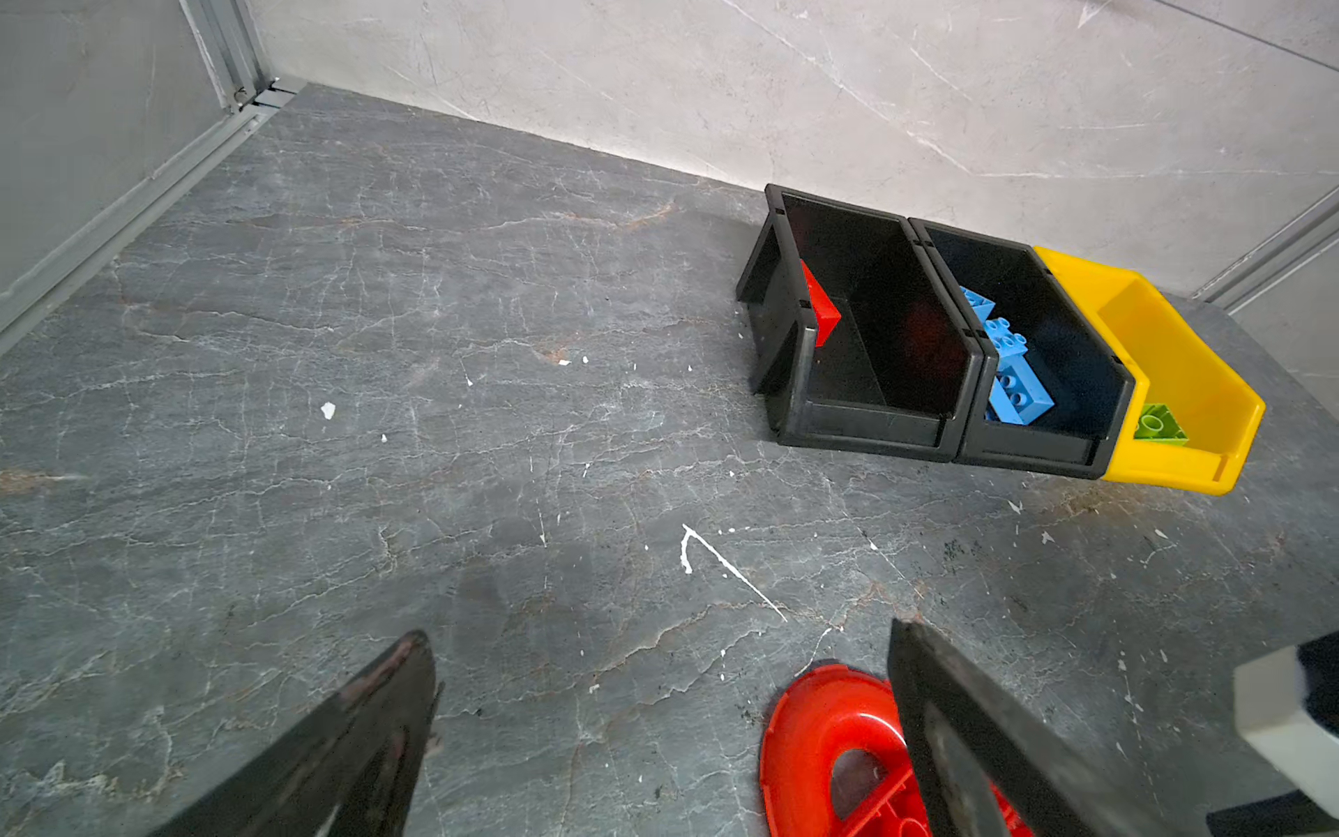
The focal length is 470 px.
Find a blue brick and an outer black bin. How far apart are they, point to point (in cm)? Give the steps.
Blue brick: pixel (1011, 344), depth ≈ 33.7 cm
Outer black bin: pixel (890, 347), depth ≈ 35.9 cm
Offset across the image ≈ 7.8 cm
Depth offset = 35.9 − 33.7 = 2.2 cm
Straight-line distance = √(offset across the image² + depth offset²) = √(7.8² + 2.2²) = 8.1 cm
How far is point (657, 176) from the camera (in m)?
0.475
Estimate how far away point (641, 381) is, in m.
0.316
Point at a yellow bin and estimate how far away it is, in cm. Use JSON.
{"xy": [1183, 376], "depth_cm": 37.7}
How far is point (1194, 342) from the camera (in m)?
0.372
